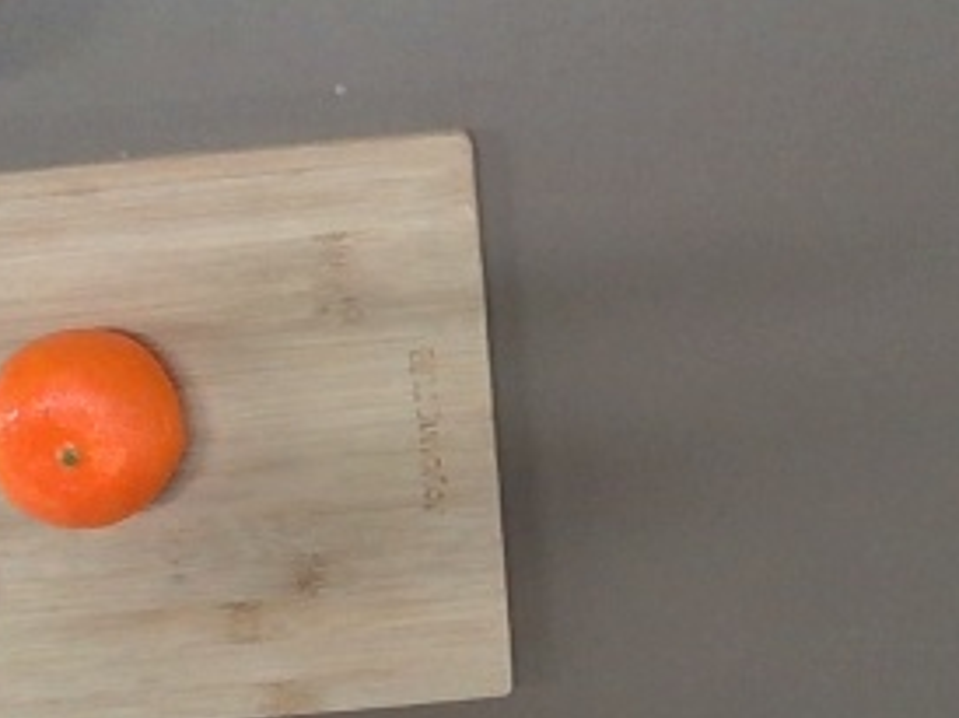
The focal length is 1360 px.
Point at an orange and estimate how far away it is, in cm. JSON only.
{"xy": [85, 411], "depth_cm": 49.0}
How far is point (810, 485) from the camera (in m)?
0.568
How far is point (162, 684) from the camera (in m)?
0.571
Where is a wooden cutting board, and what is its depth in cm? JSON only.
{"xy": [313, 569], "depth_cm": 56.1}
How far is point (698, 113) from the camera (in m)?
0.535
